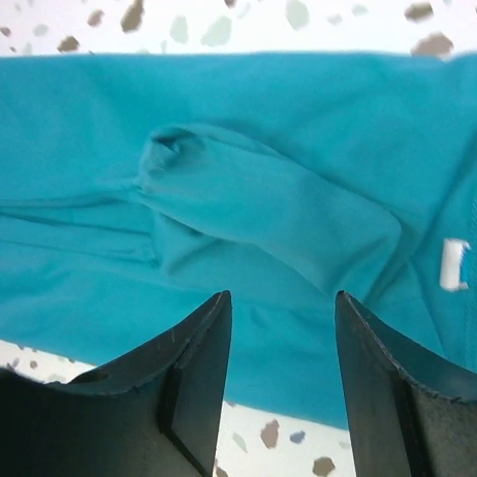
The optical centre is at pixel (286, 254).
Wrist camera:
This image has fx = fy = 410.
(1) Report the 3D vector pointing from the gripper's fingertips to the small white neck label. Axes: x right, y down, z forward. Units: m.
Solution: (0.092, -0.021, 0.066)
